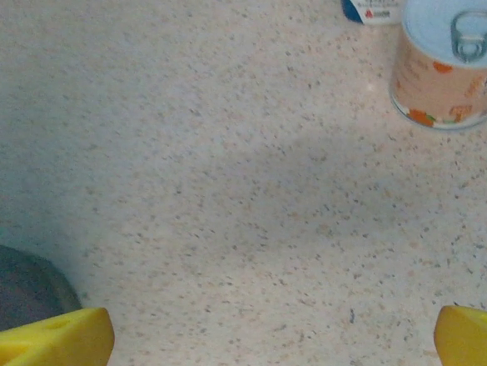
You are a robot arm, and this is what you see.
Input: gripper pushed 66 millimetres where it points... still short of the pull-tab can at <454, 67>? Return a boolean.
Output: true
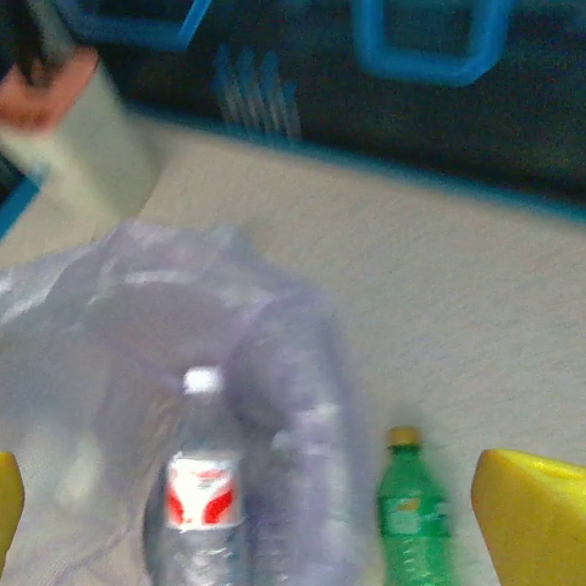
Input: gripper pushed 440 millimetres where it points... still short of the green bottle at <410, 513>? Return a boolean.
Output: false
